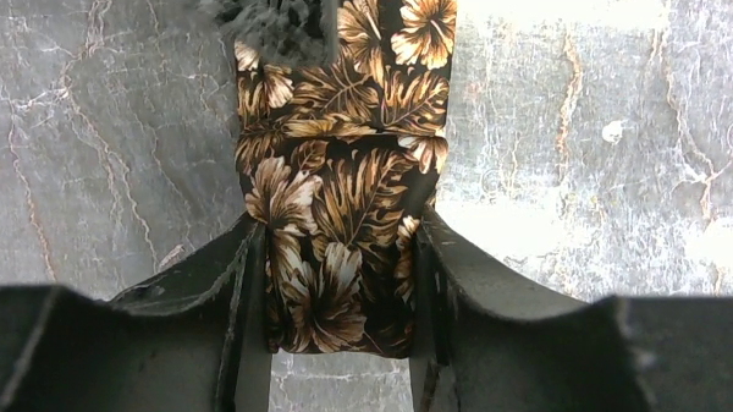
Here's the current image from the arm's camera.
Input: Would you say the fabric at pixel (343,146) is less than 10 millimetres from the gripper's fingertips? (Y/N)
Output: N
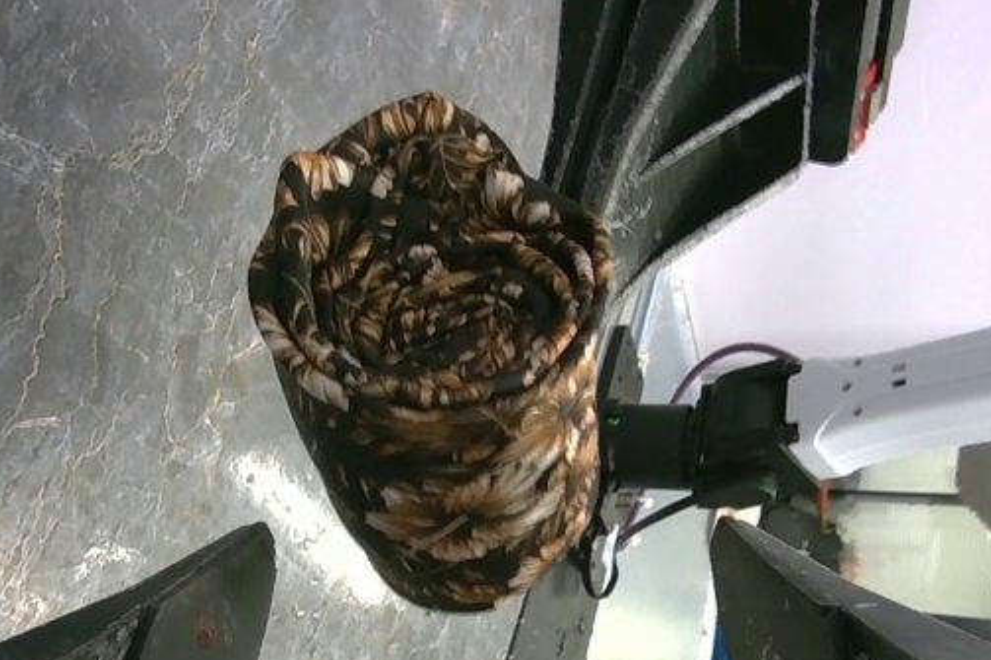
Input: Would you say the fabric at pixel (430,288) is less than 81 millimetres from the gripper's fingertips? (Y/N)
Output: Y
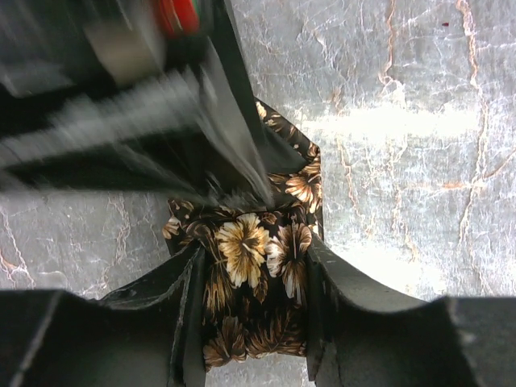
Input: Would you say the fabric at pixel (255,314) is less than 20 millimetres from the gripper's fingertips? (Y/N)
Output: N
